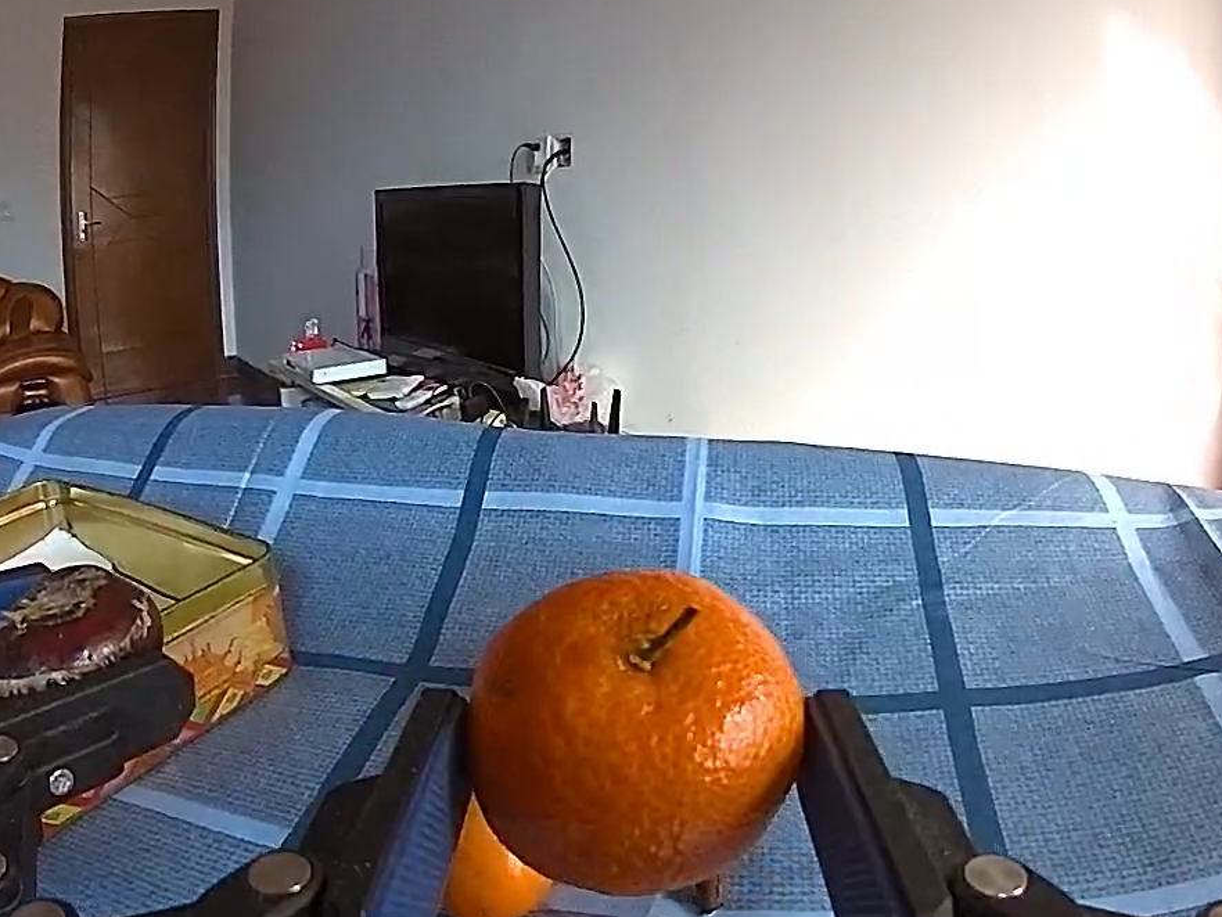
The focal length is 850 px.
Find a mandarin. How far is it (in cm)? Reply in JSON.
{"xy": [633, 727], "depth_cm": 9.9}
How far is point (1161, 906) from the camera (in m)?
0.189
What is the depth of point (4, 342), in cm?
302.7
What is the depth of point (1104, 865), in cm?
21.0
